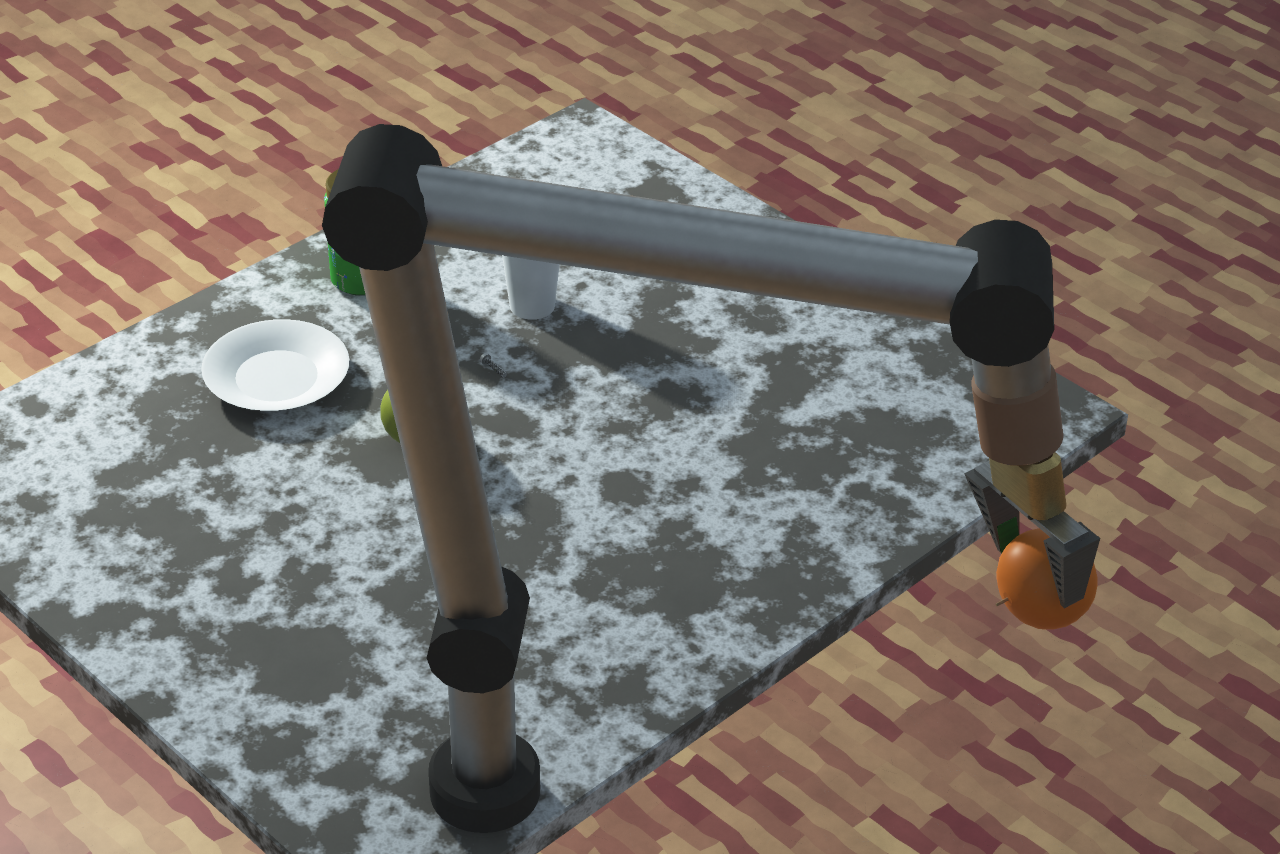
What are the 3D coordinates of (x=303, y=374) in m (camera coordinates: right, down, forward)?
(-0.330, -0.051, 2.488)

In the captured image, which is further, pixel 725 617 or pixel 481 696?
pixel 725 617

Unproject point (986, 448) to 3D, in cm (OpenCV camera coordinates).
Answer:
(24.2, 1.5, 177.2)

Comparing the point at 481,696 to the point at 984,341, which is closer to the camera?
the point at 984,341

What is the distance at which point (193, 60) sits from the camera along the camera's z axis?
4639mm

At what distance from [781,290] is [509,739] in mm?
506

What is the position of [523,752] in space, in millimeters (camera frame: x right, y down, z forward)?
(-95, 265, 2066)

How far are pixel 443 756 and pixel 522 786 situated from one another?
7.3 cm

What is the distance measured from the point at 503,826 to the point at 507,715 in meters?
0.10

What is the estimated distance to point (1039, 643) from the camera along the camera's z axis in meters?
3.51

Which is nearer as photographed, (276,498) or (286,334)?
(276,498)

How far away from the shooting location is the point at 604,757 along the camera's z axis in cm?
211.0

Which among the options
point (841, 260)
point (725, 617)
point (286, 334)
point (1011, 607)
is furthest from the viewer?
point (286, 334)

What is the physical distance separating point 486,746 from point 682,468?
18.64 inches

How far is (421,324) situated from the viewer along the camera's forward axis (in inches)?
68.60

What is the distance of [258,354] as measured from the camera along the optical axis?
8.239 ft

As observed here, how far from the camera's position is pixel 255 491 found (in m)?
2.36

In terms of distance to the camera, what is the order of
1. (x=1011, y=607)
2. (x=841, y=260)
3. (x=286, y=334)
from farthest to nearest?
(x=286, y=334) > (x=1011, y=607) > (x=841, y=260)

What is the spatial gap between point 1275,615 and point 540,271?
4.890 ft

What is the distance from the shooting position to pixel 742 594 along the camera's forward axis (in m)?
2.26

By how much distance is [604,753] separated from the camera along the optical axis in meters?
2.11

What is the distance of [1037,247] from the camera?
1705mm

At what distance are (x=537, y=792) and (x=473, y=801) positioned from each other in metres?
0.06
